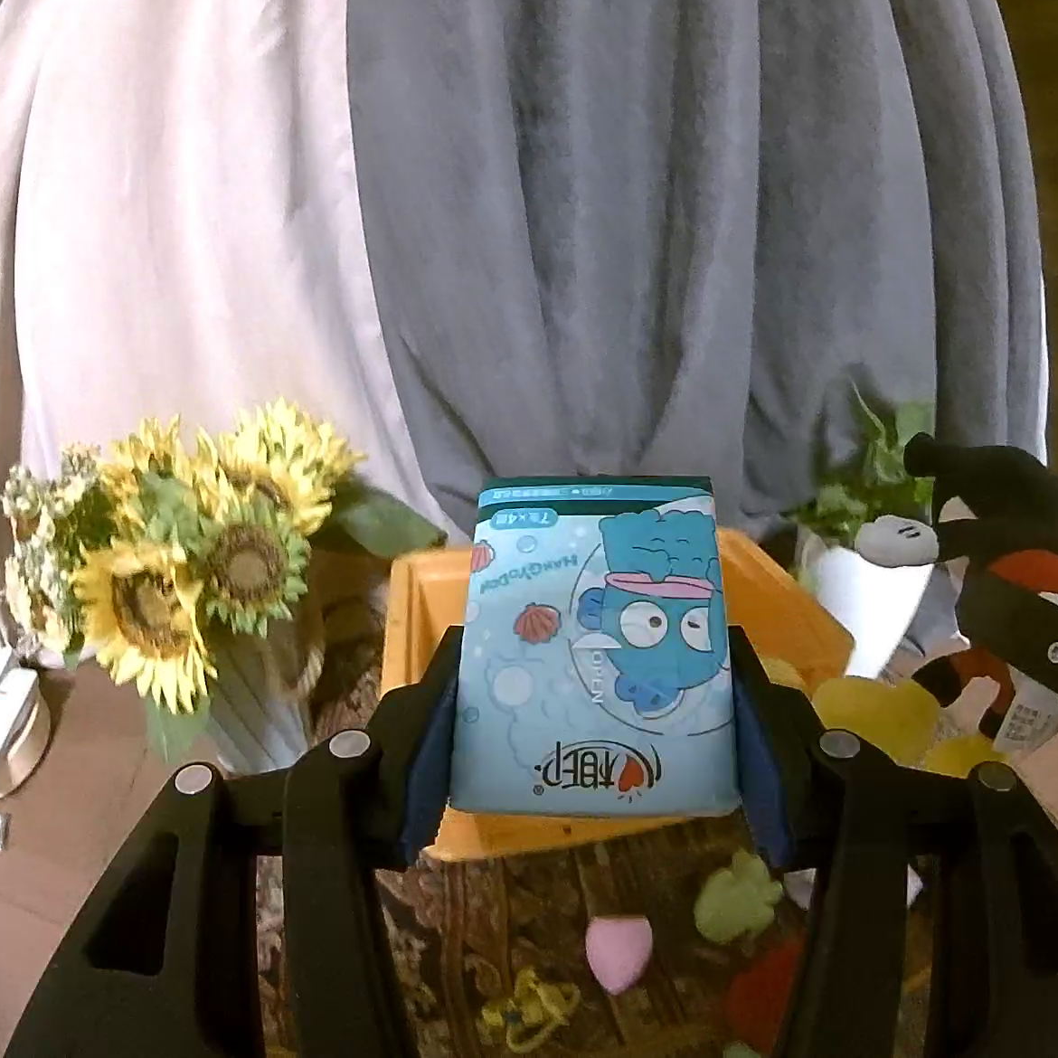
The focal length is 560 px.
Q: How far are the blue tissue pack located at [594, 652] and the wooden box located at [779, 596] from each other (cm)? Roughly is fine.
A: Somewhere around 34 centimeters.
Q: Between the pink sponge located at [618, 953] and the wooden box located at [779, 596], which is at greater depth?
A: I'd go with the wooden box.
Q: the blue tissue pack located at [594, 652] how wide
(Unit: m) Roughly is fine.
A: Looks like 0.05 meters.
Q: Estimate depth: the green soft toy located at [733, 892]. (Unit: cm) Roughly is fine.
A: Depth: 25 centimeters.
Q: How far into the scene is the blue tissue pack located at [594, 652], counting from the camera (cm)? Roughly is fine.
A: Maybe 10 centimeters.
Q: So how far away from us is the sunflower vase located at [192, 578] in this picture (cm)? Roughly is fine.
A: Estimated at 22 centimeters.
